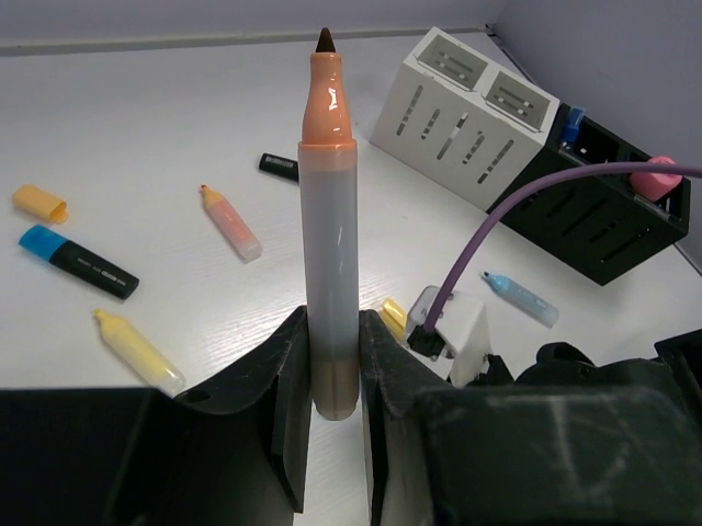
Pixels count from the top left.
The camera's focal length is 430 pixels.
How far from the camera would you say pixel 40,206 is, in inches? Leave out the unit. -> 15.6
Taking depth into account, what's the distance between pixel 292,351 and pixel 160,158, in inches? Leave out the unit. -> 17.7
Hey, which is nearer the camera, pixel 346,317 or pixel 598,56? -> pixel 346,317
